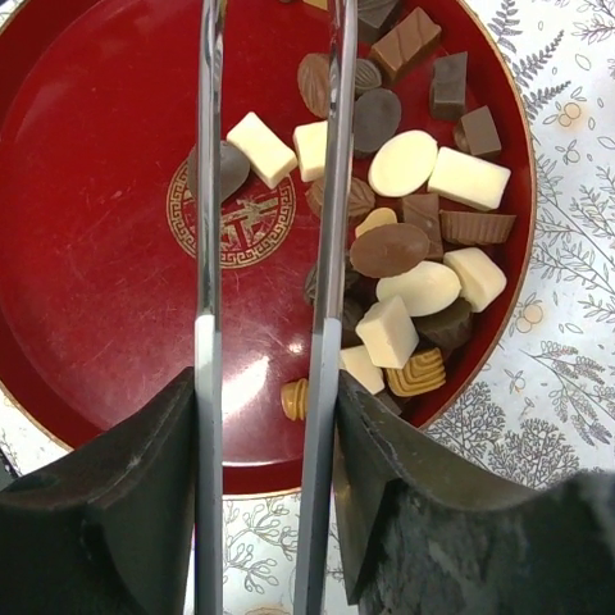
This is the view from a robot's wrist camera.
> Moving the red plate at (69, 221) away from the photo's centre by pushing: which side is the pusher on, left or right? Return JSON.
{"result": "right"}
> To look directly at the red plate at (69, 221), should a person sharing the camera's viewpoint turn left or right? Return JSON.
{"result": "left"}
